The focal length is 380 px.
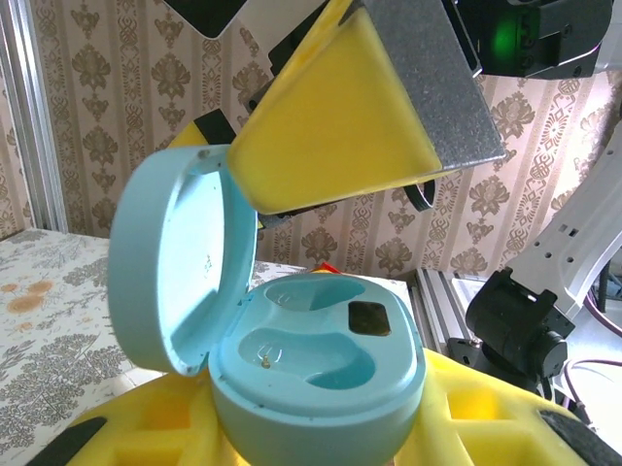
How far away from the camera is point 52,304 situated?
0.506 m

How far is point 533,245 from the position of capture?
37.2 cm

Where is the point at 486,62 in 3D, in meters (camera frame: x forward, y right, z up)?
(0.213, 0.098, 0.097)

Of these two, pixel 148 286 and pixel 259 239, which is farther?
pixel 259 239

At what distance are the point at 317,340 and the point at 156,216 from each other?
0.036m

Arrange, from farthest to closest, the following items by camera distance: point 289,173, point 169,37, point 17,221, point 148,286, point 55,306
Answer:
point 17,221 > point 169,37 > point 55,306 > point 289,173 > point 148,286

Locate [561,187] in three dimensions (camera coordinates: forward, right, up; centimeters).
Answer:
(63.4, 41.7, 7.7)

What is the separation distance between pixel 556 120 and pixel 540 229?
0.609 feet

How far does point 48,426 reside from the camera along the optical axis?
0.345 m

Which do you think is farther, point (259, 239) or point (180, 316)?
point (259, 239)

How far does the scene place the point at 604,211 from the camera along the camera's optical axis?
339 mm

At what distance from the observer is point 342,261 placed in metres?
0.728

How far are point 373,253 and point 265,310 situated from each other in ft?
2.121

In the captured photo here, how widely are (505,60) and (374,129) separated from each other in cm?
17.8

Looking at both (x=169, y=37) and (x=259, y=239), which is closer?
(x=169, y=37)

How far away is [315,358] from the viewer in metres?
0.068

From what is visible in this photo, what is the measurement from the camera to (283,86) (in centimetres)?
6.9

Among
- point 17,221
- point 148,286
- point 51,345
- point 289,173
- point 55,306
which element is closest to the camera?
point 148,286

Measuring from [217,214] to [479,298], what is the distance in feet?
1.182

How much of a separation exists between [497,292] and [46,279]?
611 mm

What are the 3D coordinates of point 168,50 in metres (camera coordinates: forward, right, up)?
(0.618, -0.240, 0.301)

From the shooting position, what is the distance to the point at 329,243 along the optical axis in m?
0.716

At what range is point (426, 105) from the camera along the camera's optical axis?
0.237 ft
